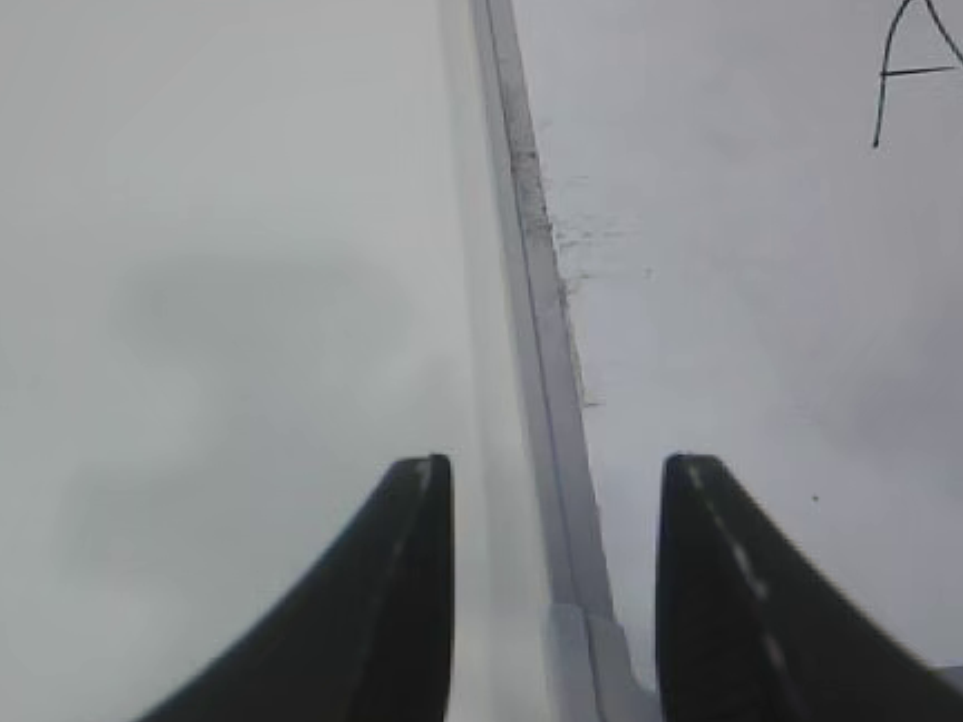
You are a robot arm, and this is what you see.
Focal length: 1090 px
Along the gripper's pointing direction, the blackboard seen at (569, 633) lies ahead of the fingertips by 15.2 cm.
The sideways correction needed to align the end effector with the blackboard seen at (569, 633) is 0.7 cm right.
For the fingers to point right at the blackboard seen at (569, 633), the wrist-cam view says move down.
